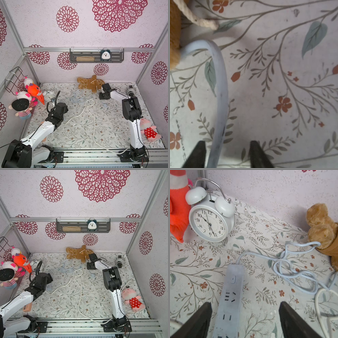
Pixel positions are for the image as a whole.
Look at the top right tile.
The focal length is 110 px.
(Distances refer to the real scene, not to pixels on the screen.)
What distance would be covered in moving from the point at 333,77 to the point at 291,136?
0.194ft

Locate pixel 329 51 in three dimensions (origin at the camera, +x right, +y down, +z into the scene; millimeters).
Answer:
(62, -26, 116)

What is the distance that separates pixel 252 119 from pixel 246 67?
1.76 inches

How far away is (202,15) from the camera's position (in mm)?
106

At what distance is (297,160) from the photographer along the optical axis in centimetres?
10.9

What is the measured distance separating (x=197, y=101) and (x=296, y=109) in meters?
0.091

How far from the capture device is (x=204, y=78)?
0.105 meters

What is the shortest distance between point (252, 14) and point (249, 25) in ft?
0.035

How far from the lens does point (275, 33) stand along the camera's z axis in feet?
0.370

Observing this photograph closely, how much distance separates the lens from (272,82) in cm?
11.1

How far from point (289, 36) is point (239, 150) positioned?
10.7 cm

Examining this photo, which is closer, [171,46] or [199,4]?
[171,46]

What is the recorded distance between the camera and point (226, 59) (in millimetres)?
107

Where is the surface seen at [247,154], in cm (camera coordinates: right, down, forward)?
(-0.7, 5.9, 10.6)

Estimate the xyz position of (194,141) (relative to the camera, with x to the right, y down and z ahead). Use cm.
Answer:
(-5.7, 5.2, 10.1)

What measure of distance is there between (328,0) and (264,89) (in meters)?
0.092

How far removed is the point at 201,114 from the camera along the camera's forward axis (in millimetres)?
103

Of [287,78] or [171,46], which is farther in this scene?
[287,78]

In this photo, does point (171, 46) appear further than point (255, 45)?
No

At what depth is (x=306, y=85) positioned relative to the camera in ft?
0.371

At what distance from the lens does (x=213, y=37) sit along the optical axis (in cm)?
10.7
